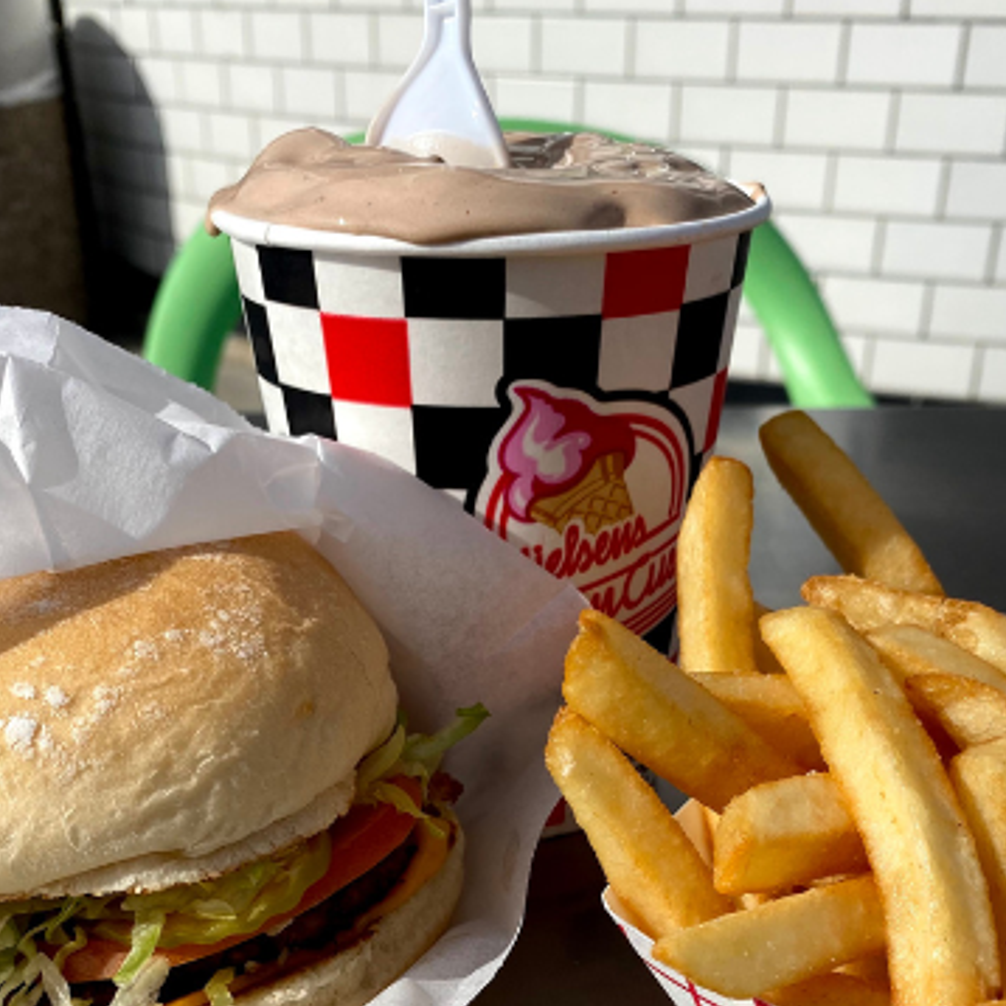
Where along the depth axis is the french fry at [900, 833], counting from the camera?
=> Approximately 26.7 cm.
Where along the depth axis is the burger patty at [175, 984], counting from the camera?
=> Approximately 30.5 cm.
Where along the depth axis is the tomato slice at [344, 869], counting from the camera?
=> Approximately 31.8 cm.
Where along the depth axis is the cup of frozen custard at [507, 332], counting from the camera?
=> Approximately 32.3 cm.
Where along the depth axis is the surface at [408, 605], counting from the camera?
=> Approximately 35.1 cm.
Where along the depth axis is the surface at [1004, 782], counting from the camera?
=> Approximately 27.2 cm.
